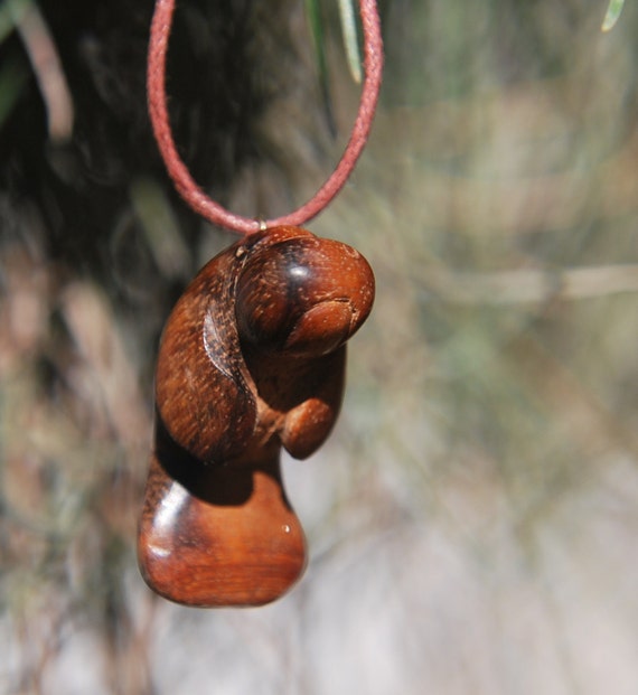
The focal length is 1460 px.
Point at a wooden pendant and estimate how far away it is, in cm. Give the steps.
Pixel: (245, 412)
Opposite edges: (191, 603), (296, 227)
Size in the image = √((296 − 191)² + (603 − 227)²) = 390 px
Physical size ≈ 4.1 cm
Depth = focal length × physical size ÷ size in the image = 1460 × 4.1 ÷ 390 = 15.3 cm
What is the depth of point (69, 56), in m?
0.201
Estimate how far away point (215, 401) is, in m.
0.150
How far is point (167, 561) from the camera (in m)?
0.154
